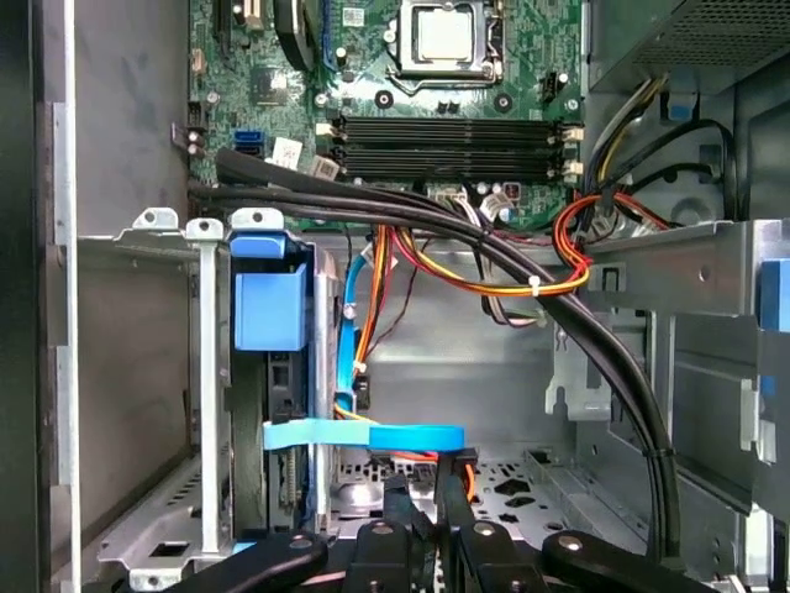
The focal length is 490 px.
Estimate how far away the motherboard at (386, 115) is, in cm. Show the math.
True size: about 24.2 cm
Opposite edges: (189, 115), (580, 115)
Size in pixels = 580 - 189 = 391 px
Distance from the camera = focal length * true size / size in pixels = 490 * 24.2 / 391 = 30.3 cm
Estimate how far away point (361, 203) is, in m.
0.23
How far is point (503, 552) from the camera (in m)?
0.10
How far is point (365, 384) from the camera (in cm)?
28.1
